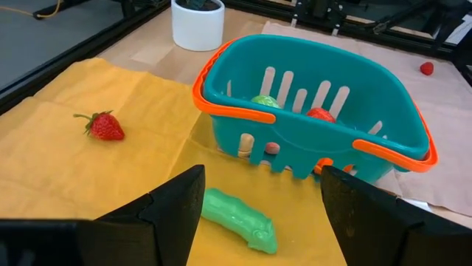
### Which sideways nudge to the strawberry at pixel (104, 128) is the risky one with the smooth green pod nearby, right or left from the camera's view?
right

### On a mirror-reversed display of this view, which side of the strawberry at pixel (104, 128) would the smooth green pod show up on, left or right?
left

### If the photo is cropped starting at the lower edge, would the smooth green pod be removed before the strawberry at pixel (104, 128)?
yes

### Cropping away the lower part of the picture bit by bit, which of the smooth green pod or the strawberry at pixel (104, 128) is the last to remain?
the strawberry

